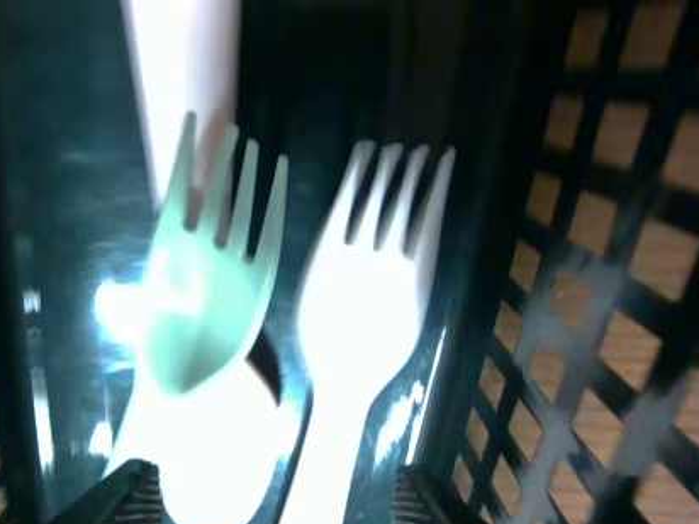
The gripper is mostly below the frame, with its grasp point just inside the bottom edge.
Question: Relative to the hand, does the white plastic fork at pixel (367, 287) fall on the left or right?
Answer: It's right for the white plastic fork at pixel (367, 287).

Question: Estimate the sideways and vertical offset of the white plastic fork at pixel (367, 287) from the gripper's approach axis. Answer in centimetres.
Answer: In the gripper frame, pointing the fingers straight at the white plastic fork at pixel (367, 287) calls for a shift of 1.9 cm right and 2.8 cm up.

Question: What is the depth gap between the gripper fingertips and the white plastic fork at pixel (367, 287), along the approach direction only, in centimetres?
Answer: The white plastic fork at pixel (367, 287): 3.0 cm.

